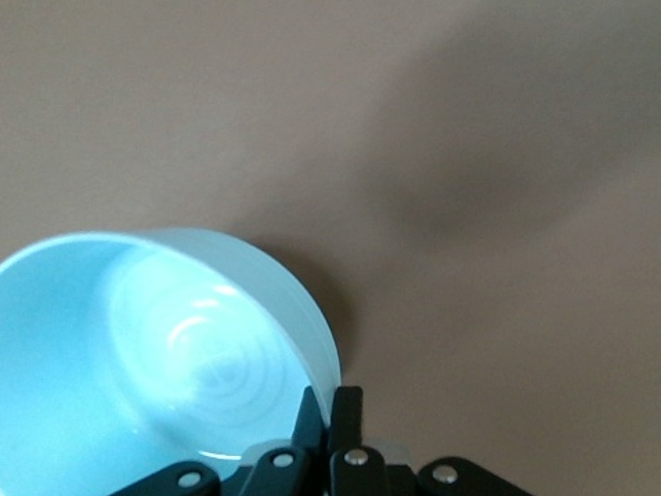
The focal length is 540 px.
Operator: I'd like the distance from the camera to the spot at (13, 42). Give it in metres.
Robot: about 0.334 meters
Operator: What distance is the spot at (42, 364) from the camera at? Give it in metres.
Robot: about 0.192 meters
Operator: Could you estimate how far the spot at (221, 455) is from the camera? Give it in metres.
Robot: about 0.219 meters
Operator: How far from the spot at (542, 36) is the spot at (65, 444)? Give it in metres.
Robot: about 0.282 meters
Operator: Which has more distance from the camera: the spot at (573, 123) or the spot at (65, 444)?
Robot: the spot at (573, 123)
